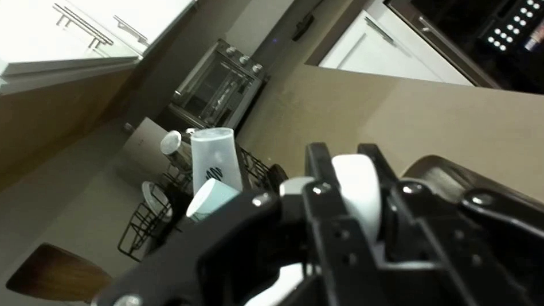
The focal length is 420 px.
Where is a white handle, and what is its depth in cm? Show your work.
Pixel: (359, 188)
Edges: (350, 154), (375, 241)
Size in pixels = sqrt((375 - 350)^2 + (241 - 154)^2) = 91 px
Actual size: about 3.2 cm
Depth = focal length * actual size / size in pixels = 420 * 3.2 / 91 = 14.8 cm
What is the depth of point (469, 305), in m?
0.077
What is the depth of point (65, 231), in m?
0.888
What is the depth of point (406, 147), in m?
0.540
